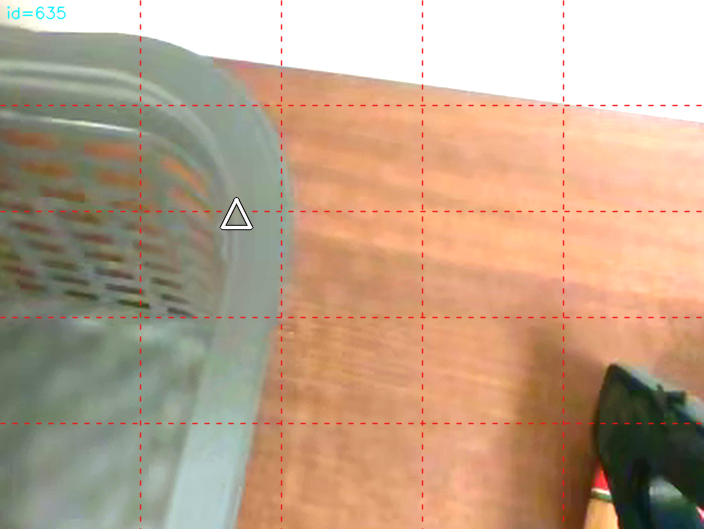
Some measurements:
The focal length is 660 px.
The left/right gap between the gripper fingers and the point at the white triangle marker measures 1.2 centimeters left.
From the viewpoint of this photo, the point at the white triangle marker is 19.2 centimeters away.
